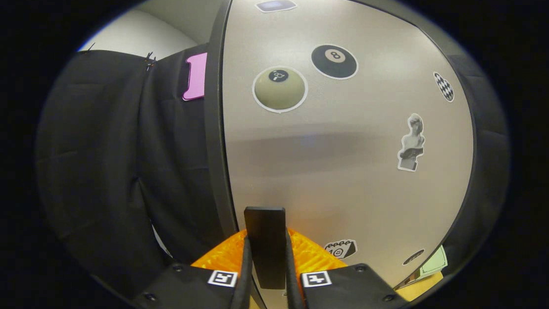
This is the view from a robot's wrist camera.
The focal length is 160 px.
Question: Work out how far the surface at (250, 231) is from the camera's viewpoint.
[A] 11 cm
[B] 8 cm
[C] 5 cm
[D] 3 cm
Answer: A

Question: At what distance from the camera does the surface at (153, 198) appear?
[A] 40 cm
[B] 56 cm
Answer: B

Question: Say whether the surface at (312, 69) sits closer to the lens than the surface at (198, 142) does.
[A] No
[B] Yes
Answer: B

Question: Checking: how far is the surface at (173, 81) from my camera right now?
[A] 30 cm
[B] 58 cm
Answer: B

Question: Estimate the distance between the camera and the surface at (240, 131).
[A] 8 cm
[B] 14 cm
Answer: B

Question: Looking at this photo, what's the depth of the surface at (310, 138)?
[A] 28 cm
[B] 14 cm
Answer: B

